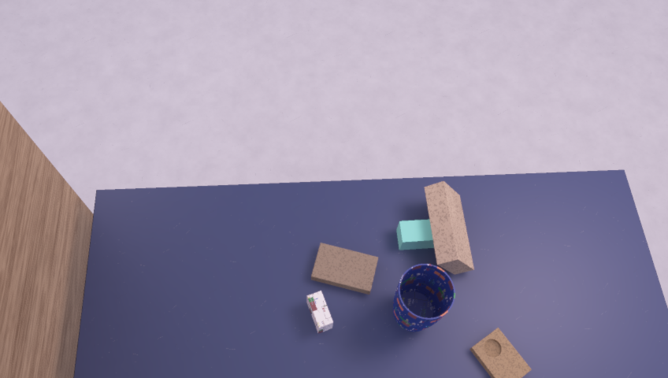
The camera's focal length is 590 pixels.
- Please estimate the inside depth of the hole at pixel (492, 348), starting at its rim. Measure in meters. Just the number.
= 0.008
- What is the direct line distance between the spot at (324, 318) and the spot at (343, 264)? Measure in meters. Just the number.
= 0.110
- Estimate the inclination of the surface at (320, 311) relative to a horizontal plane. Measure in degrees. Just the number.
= 0
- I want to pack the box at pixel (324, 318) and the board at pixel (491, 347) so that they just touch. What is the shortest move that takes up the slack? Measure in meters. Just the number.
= 0.240
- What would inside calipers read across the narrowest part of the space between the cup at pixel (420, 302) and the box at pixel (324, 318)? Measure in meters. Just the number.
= 0.105
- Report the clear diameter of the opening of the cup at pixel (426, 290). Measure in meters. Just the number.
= 0.085
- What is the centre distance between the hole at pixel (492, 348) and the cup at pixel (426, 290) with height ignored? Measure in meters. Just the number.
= 0.146
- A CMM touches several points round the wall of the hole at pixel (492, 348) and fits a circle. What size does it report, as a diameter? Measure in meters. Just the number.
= 0.030
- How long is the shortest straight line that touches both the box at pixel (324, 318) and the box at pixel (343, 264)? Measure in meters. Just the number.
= 0.027
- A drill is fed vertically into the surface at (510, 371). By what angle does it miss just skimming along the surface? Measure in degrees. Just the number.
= 90
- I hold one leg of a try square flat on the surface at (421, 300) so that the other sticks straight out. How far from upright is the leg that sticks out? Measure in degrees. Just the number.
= 1
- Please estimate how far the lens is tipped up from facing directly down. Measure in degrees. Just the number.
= 26
